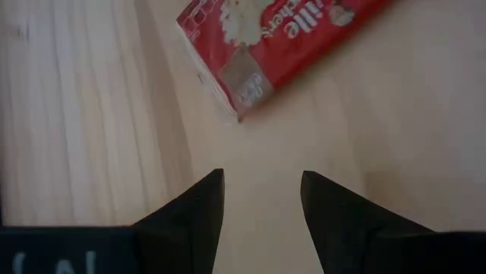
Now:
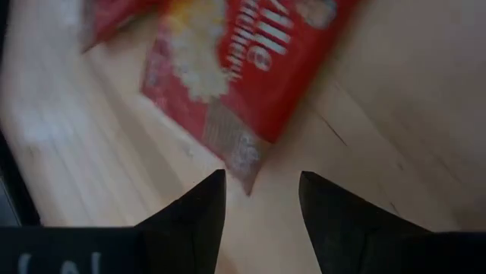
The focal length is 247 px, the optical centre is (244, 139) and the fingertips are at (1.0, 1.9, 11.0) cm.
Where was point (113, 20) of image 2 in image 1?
out of view
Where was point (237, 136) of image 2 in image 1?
[249, 77]
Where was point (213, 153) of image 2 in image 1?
[220, 86]
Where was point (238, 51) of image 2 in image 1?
[278, 19]
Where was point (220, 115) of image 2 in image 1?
[242, 58]
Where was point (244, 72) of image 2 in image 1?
[275, 35]
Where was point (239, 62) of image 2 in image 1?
[275, 27]
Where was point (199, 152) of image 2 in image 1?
[208, 81]
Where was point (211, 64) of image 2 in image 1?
[253, 20]
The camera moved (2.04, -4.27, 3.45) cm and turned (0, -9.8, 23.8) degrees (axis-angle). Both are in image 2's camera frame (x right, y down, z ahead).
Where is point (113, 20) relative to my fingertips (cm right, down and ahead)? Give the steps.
Match in image 1: out of view, so can't triangulate
Depth by eye ~ 16.2 cm
Right of the camera = (x - centre x) * depth / focal length = (113 - 244) * 16.2 / 247 = -8.6 cm
Down from the camera = (y - centre y) * depth / focal length = (20 - 139) * 16.2 / 247 = -7.8 cm
Offset = (right, down, depth) - fingertips = (-8.6, -7.8, 16.2) - (1.0, 1.9, 11.0) = (-9.6, -9.7, 5.2) cm
If I closed now, would that point be between the fingertips? no
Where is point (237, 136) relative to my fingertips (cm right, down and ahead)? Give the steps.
Match in image 1: (249, 77)
Lens distortion: small
With the camera's turn undone = (249, 77) rotated by (0, 9.8, -23.8) degrees = (265, 71)
Disparity in y = 71 - 136 = -65 px
Pixels from centre = 71 - 139 = -68 px
Depth = (focal length * move down - pixels from centre * move ahead) / disparity = (247 * (-4.27) - (-68) * 3.45) / (-65) = (-1054.69 - (-234.6)) / (-65) = -820.09 / (-65) = 12.6 cm
Right of the camera = (x - centre x) * depth / focal length = (237 - 244) * 12.6 / 247 = -0.4 cm
Down from the camera = (y - centre y) * depth / focal length = (136 - 139) * 12.6 / 247 = -0.2 cm
Offset = (right, down, depth) - fingertips = (-0.4, -0.2, 12.6) - (1.0, 1.9, 11.0) = (-1.4, -2.1, 1.6) cm
If I closed now, would that point be between the fingertips? no
